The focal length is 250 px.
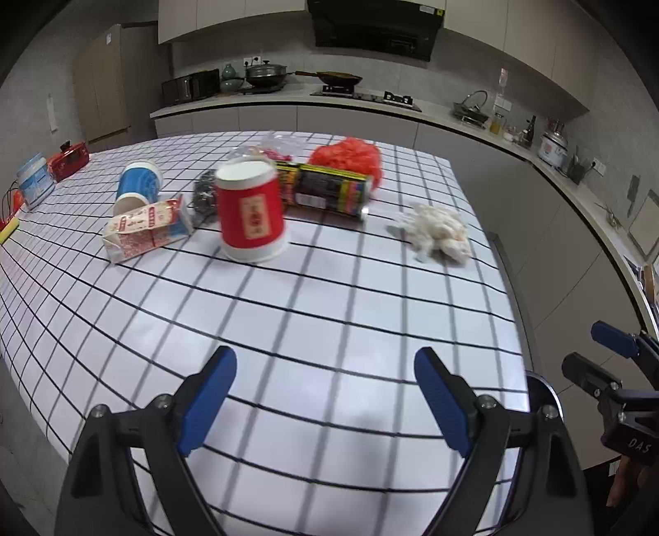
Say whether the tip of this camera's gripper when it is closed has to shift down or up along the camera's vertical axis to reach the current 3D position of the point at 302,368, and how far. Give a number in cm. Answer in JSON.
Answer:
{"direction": "down", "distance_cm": 2.4}

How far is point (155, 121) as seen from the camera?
1469 millimetres

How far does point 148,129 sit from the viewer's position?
1.52 m

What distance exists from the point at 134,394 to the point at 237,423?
0.279 ft

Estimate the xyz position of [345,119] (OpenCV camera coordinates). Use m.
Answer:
(0.153, -1.019, 1.347)

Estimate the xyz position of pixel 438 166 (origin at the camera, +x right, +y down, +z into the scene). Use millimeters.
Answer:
(236, -233, 432)

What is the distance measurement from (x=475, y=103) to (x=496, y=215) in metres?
0.94

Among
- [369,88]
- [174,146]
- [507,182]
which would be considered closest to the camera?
[174,146]

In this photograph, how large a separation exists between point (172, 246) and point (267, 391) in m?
0.19

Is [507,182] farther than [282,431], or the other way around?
[507,182]

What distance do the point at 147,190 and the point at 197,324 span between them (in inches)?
8.18

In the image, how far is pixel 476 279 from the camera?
22.9cm

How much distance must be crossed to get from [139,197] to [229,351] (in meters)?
0.25

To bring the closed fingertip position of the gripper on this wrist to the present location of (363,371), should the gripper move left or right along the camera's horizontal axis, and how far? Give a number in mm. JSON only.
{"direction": "right", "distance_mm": 29}

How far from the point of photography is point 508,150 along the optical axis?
117.5 centimetres

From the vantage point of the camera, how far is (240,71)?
151.2 cm

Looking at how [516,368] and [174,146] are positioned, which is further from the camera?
[174,146]

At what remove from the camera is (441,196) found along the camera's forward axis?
1.123 ft

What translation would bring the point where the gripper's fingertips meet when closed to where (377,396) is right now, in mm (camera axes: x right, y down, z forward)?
(37, 41, 22)

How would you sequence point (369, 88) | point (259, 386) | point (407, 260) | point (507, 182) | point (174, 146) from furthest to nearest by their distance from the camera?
point (369, 88)
point (507, 182)
point (174, 146)
point (407, 260)
point (259, 386)

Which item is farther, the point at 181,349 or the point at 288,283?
the point at 288,283

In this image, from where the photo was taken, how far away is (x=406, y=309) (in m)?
0.20

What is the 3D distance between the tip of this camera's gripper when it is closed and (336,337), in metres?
0.05

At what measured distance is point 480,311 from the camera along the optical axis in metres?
0.20

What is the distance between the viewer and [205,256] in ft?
0.75

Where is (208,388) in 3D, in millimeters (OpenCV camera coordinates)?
(-43, 41, 84)

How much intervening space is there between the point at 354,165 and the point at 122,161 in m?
0.62
